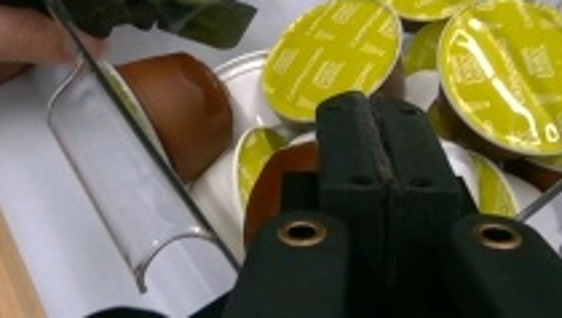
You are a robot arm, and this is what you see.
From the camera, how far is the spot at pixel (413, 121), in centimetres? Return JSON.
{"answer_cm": 11.0}

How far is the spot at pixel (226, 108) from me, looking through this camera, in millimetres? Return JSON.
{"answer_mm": 195}

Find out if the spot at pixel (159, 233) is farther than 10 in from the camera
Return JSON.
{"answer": false}

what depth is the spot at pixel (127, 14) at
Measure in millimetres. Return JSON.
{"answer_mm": 204}

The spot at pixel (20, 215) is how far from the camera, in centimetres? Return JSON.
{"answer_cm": 25.2}

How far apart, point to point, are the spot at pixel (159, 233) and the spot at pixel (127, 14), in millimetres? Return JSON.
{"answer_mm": 109}

